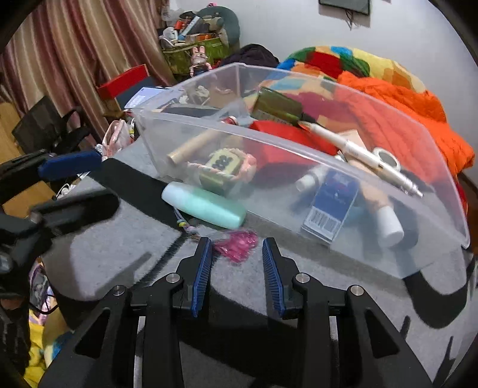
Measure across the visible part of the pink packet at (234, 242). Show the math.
Real span ≈ 2.3 cm
Endpoints: (233, 230), (237, 262)
Span in pixels = sqrt((237 - 233)^2 + (262 - 230)^2) = 32 px
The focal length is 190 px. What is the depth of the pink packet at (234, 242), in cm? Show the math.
Depth = focal length * real span / span in pixels = 190 * 2.3 / 32 = 13.7 cm
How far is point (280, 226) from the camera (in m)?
0.134
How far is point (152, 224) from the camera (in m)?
0.142
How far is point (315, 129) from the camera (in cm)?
15.9
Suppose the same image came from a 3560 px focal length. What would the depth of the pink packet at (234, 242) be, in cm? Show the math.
Depth = focal length * real span / span in pixels = 3560 * 2.3 / 32 = 255.9 cm
